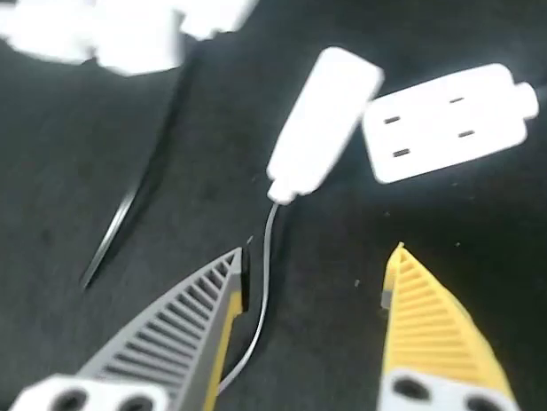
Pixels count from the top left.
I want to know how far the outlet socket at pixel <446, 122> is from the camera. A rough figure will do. Around 14 cm.
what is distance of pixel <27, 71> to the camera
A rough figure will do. Roughly 21 cm.
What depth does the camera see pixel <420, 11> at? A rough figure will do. I'd estimate 16 cm.
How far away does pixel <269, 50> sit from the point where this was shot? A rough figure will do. The camera is 18 cm from pixel <269, 50>.
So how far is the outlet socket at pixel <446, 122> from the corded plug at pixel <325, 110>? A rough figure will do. 4 cm or so.
